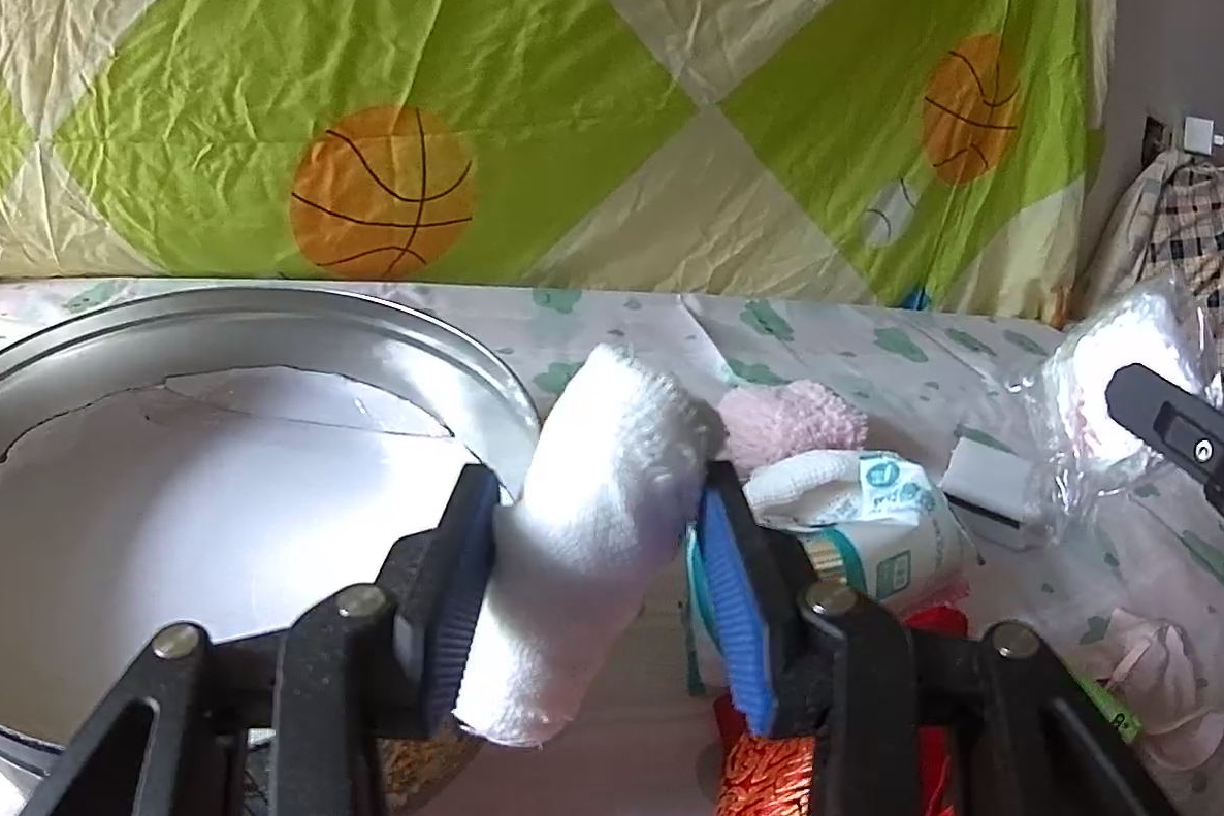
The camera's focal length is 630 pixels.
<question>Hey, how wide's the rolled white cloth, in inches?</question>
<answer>Roughly 1.2 in.</answer>
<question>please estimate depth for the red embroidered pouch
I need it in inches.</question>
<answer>I'd estimate 4.7 in.</answer>
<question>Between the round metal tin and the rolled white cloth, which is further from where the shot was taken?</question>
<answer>The round metal tin.</answer>
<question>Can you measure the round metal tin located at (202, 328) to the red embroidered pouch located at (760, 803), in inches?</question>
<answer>It's about 13.5 in.</answer>
